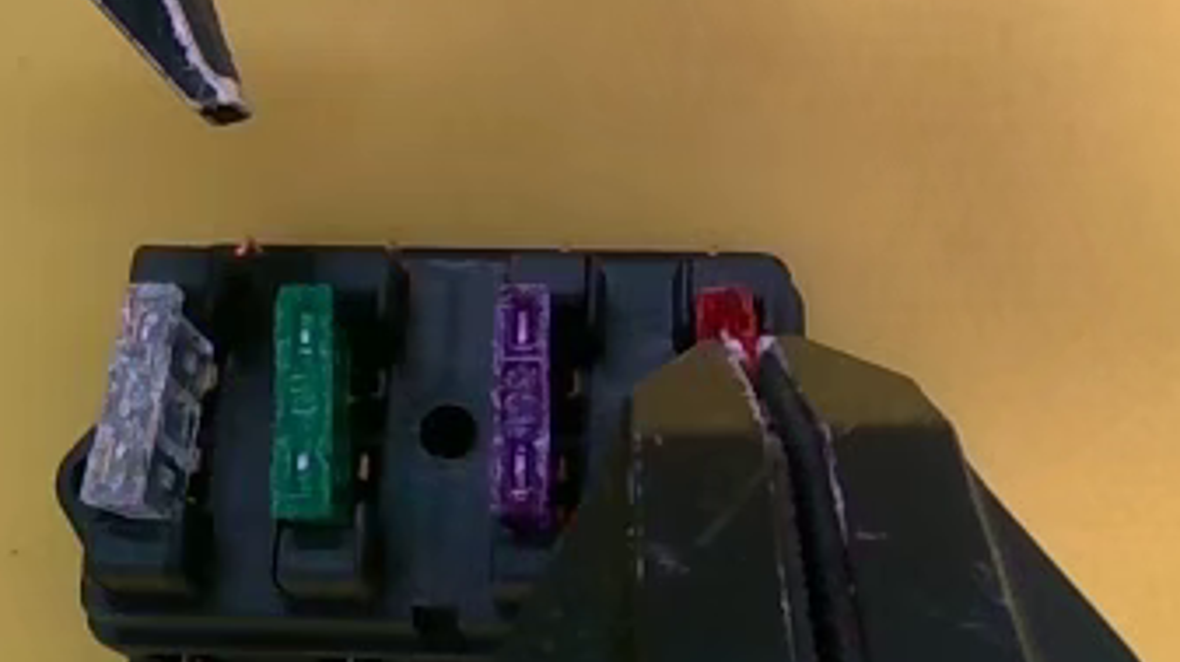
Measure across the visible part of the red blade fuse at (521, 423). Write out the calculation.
True size ≈ 2.4 cm
Edge pixels: (521, 285), (521, 530)
Size in the image = 530 − 285 = 245 px
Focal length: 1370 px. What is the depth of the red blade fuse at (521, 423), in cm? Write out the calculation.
Depth = focal length × true size / size in the image = 1370 × 2.4 / 245 = 13.4 cm
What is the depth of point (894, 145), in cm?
15.9
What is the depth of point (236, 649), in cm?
13.2
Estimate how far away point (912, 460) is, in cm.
7.5
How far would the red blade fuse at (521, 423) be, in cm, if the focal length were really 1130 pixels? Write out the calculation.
Depth = focal length × true size / size in the image = 1130 × 2.4 / 245 = 11.1 cm
